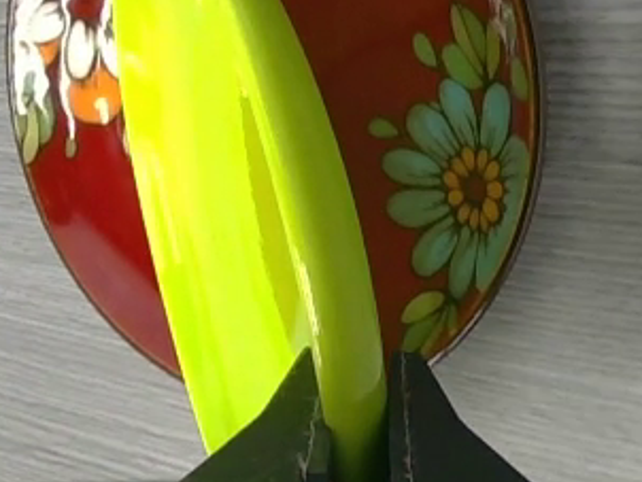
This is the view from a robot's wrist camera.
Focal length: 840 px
[INFO] the point at (294, 429) camera distance (cm): 10.1
[INFO] the point at (349, 49) depth value (cm): 15.8
[INFO] estimated depth of the point at (94, 69) (cm): 19.6
